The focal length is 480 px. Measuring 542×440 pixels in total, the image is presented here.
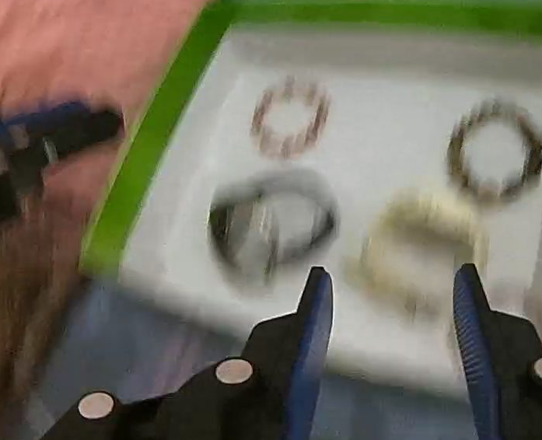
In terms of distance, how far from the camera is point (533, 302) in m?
0.225

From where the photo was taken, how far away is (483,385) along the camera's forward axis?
0.081 meters

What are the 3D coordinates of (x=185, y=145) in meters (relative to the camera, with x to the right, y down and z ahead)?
(-0.064, -0.052, 0.345)

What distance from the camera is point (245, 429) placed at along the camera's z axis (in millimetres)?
76

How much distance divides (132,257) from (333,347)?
14.8 cm

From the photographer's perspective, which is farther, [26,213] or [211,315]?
[26,213]

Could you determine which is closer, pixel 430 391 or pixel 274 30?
pixel 430 391

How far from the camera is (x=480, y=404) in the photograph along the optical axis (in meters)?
0.079

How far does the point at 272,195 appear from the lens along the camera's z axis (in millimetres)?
326

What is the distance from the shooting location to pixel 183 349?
314mm

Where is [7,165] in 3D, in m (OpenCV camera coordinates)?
(-0.082, -0.013, 0.130)

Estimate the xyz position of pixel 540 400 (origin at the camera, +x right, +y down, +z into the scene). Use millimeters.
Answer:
(44, 33, 69)

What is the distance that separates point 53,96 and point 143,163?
9.2 cm

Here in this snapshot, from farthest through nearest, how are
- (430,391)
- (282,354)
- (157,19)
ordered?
(157,19) > (430,391) > (282,354)

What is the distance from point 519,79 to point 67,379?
1.331 ft

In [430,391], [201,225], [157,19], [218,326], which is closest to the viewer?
[430,391]

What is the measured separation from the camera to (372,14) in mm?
279

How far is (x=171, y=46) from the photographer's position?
375mm

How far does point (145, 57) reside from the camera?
0.360 m

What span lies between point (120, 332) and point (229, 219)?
0.132m

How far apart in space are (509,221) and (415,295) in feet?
0.228
